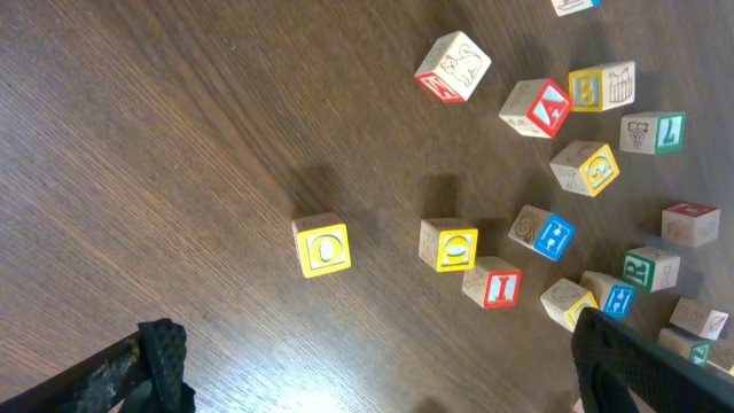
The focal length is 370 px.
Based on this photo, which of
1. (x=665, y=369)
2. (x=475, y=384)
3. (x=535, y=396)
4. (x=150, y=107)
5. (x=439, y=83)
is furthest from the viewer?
(x=535, y=396)

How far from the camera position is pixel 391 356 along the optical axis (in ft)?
0.992

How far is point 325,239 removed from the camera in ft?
0.750

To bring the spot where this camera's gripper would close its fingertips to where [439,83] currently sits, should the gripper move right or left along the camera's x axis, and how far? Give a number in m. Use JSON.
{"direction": "right", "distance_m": 0.047}

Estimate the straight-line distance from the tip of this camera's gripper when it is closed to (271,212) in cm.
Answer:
16.5

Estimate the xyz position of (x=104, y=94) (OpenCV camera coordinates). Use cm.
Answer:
(-14.5, -6.2, 20.3)

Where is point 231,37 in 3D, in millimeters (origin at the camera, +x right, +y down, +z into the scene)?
(-79, -99, 216)

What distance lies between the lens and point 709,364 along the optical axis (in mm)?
427

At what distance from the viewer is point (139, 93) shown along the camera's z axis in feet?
0.682

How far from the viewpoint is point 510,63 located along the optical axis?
274 mm

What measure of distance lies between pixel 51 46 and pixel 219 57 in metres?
0.082

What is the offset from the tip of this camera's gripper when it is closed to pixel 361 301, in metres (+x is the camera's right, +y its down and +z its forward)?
(-0.003, 0.037, 0.187)

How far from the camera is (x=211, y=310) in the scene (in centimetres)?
24.9

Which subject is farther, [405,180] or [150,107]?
[405,180]

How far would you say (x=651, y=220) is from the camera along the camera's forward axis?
360mm

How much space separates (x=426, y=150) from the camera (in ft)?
0.884

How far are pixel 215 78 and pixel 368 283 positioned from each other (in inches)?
6.80

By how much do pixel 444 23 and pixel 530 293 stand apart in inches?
9.32

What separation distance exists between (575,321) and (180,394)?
0.322 meters

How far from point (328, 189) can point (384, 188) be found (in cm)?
4.1

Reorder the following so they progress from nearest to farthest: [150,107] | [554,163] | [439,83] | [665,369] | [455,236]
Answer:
1. [665,369]
2. [150,107]
3. [439,83]
4. [455,236]
5. [554,163]

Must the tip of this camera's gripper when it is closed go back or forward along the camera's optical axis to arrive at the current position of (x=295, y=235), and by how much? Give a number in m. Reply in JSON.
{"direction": "forward", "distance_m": 0.156}

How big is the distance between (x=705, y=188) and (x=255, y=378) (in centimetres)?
46.0

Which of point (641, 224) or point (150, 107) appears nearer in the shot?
point (150, 107)

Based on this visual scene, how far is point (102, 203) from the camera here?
215 millimetres

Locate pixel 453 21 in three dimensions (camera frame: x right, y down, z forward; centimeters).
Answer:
(5.9, -12.8, 25.4)
